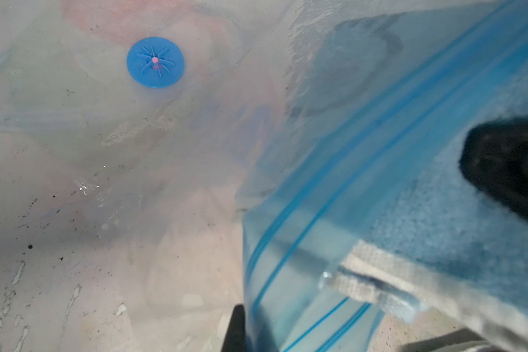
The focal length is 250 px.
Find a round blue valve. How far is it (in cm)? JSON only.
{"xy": [156, 60], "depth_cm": 25.1}
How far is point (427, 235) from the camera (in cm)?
8.3
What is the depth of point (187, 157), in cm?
23.5
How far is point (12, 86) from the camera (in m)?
0.221
